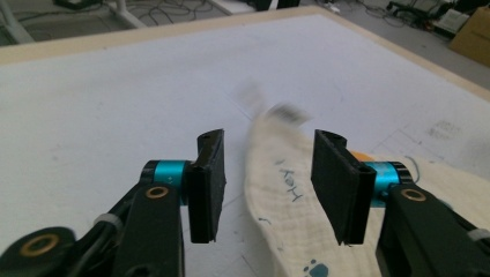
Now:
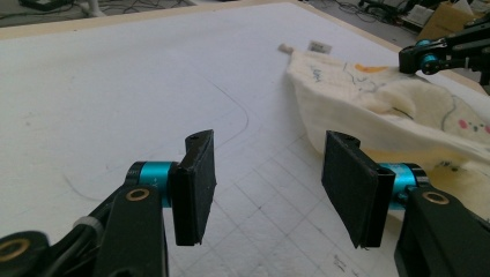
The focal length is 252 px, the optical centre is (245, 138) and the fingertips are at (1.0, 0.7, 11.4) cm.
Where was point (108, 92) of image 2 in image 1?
[135, 121]
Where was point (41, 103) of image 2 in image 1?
[68, 133]
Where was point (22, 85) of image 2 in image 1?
[50, 112]
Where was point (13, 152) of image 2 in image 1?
[39, 192]
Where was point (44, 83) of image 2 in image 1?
[72, 109]
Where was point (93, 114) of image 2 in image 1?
[119, 147]
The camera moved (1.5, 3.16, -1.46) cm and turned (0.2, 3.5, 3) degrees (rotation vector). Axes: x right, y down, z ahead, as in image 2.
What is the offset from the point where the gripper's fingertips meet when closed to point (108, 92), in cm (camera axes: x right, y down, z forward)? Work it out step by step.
In image 1: (135, 121)
Lens distortion: small
With the camera's turn undone = (135, 121) rotated by (-0.2, -3.5, -3) degrees = (115, 128)
Parallax in y = 128 - 92 = 36 px
Pixels from centre = 128 - 138 = -10 px
Depth = (focal length * move down - pixels from centre * move ahead) / parallax = (252 * 3.16 - (-10) * (-1.46)) / 36 = (796.32 - 14.6) / 36 = 781.72 / 36 = 21.7 cm
Right of the camera = (x - centre x) * depth / focal length = (108 - 245) * 21.7 / 252 = -11.8 cm
Down from the camera = (y - centre y) * depth / focal length = (92 - 138) * 21.7 / 252 = -4.0 cm
From the fingertips = (right, down, depth) - fingertips = (-11.8, -4.0, 21.7) - (1.0, 0.7, 11.4) = (-12.8, -4.7, 10.3) cm
Between the fingers? no
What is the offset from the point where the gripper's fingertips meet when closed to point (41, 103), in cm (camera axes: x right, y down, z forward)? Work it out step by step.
In image 1: (68, 133)
Lens distortion: small
With the camera's turn undone = (68, 133) rotated by (-0.2, -3.5, -3) degrees = (44, 144)
Parallax in y = 144 - 103 = 41 px
Pixels from centre = 144 - 138 = 6 px
Depth = (focal length * move down - pixels from centre * move ahead) / parallax = (252 * 3.16 - 6 * (-1.46)) / 41 = (796.32 - (-8.76)) / 41 = 805.08 / 41 = 19.6 cm
Right of the camera ~ -16.1 cm
Down from the camera ~ -2.8 cm
From the fingertips = (right, down, depth) - fingertips = (-16.1, -2.8, 19.6) - (1.0, 0.7, 11.4) = (-17.1, -3.5, 8.2) cm
Between the fingers? no
